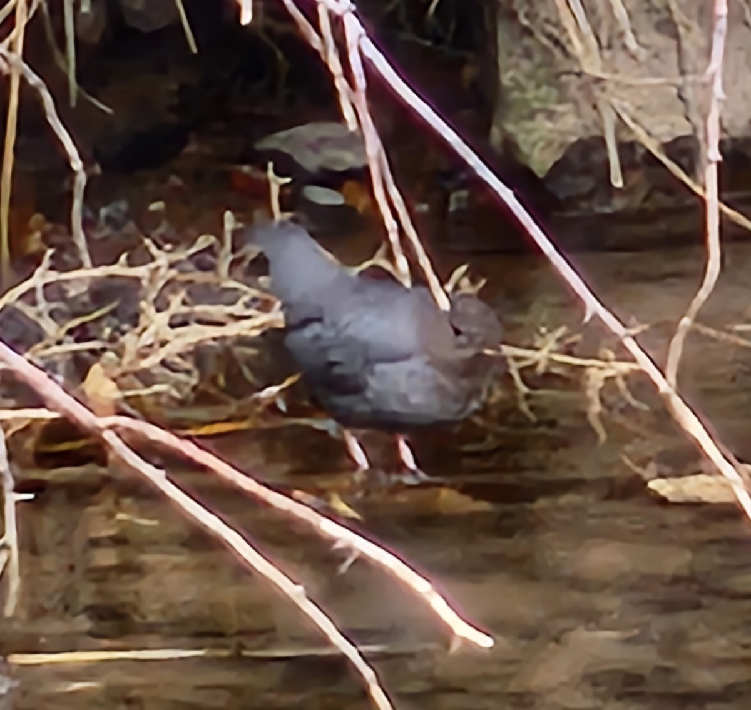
<question>Give the depth of the american dipper near <377, 342> relative to the camera.</question>
<answer>81.8 centimetres</answer>
<question>what is distance between the thin twig near <311, 519> and the american dipper near <377, 342></question>
<answer>9.6 centimetres</answer>
<question>In this picture, how far from the camera is the point at <247, 145>?</question>
<answer>83.0 centimetres</answer>
<question>100 centimetres — is the dried leaf near <693, 488> closer than that to the camera? Write 1 for yes and 0 for no.</question>
<answer>1</answer>
<question>Find the distance between the point at <351, 543> and the camera.</question>
<answer>83.9 centimetres</answer>
<question>Quick one: depth of the thin twig near <311, 519>?</question>
<answer>83.4 centimetres</answer>
<question>Range to the point at <701, 97>?</question>
<answer>81.9 centimetres</answer>
<question>What's the distance to the point at <206, 609> from the camera position?</question>
<answer>84.5 centimetres</answer>
